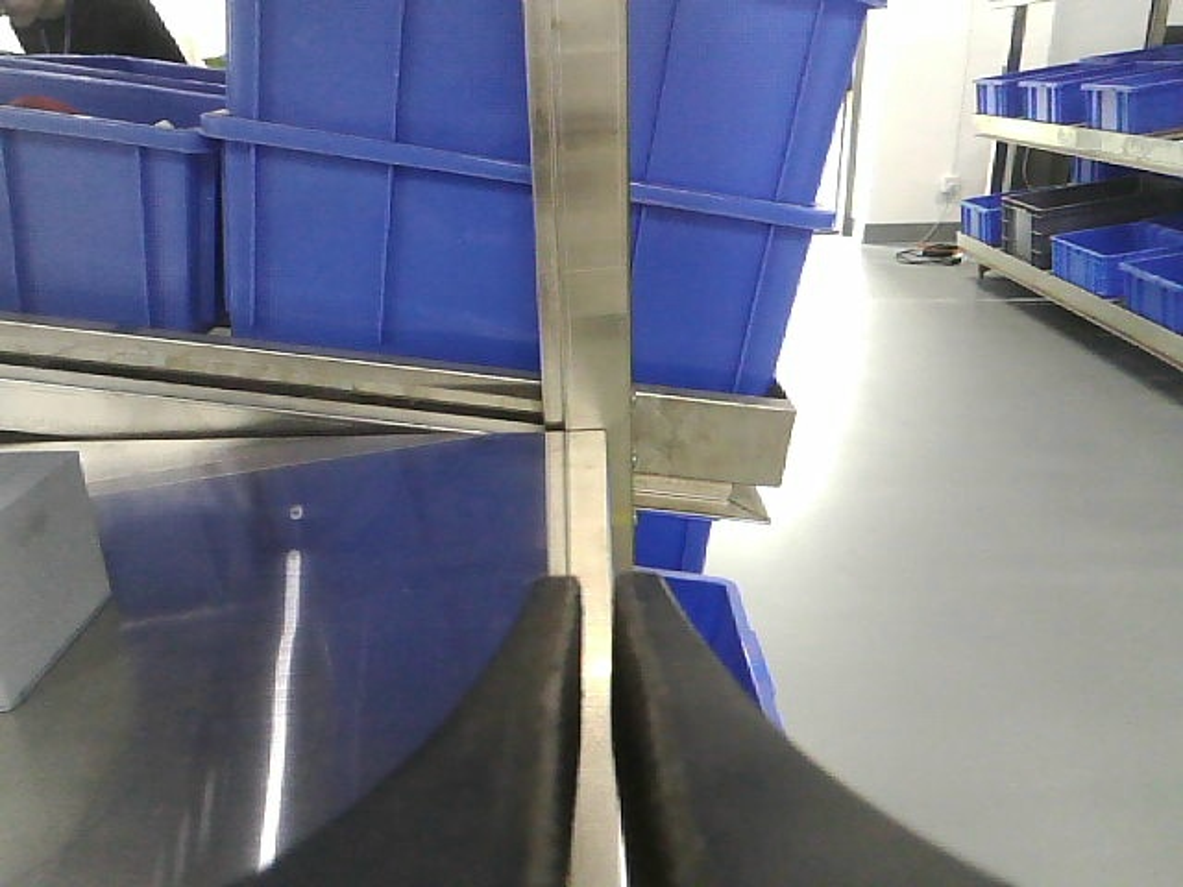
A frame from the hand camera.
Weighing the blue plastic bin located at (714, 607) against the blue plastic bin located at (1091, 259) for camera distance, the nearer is the blue plastic bin located at (714, 607).
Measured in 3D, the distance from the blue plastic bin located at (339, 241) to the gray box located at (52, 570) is 0.369m.
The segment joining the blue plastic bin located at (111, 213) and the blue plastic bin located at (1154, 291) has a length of 3.061m.
